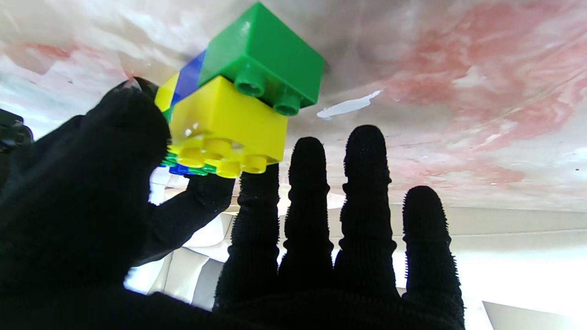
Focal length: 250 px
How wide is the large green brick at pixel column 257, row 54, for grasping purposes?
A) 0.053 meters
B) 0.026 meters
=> B
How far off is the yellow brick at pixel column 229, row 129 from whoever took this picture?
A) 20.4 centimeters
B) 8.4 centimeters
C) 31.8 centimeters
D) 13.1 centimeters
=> B
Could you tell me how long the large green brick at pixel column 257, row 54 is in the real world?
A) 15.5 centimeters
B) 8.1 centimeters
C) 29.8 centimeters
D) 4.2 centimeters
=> D
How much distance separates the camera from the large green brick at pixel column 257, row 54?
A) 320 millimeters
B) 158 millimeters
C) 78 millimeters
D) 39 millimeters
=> C
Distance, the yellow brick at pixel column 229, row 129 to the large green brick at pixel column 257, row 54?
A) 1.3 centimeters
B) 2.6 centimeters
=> B
